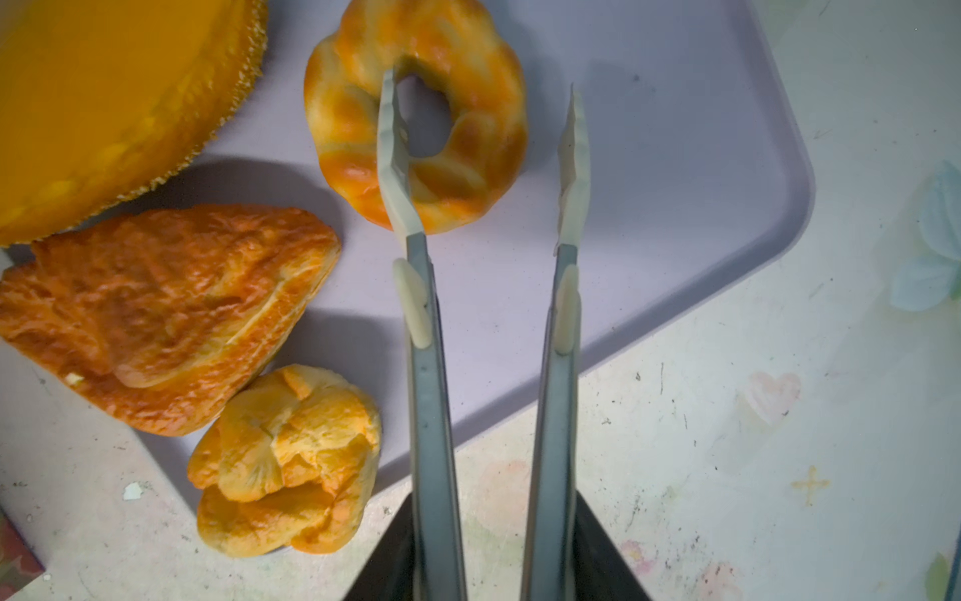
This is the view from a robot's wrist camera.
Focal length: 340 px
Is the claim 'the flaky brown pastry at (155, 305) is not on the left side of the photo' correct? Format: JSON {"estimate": "no"}
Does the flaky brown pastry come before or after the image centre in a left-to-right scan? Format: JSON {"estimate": "before"}
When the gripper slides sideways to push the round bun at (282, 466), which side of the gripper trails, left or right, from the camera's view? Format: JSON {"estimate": "right"}
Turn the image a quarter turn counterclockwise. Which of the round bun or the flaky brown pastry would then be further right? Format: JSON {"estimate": "the round bun"}
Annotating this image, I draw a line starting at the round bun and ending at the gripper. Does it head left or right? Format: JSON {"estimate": "right"}
